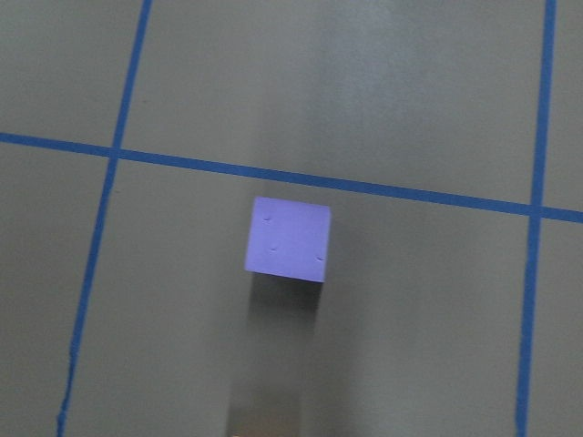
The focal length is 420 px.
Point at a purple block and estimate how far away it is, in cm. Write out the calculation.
Position in the image: (288, 234)
Opposite edges: (249, 233), (327, 244)
Size in the image = sqrt((327 - 249)^2 + (244 - 233)^2) = 79 px
Real size ≈ 6.2 cm
Distance = focal length * real size / size in the image = 420 * 6.2 / 79 = 33.0 cm
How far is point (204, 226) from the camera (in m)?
0.414
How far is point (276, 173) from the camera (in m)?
0.411
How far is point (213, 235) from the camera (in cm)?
41.1
